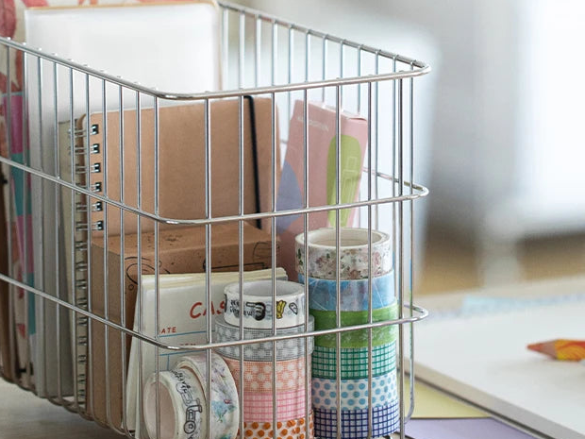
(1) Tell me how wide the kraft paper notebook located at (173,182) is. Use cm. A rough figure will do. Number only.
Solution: 13
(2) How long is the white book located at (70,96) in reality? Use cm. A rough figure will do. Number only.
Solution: 20
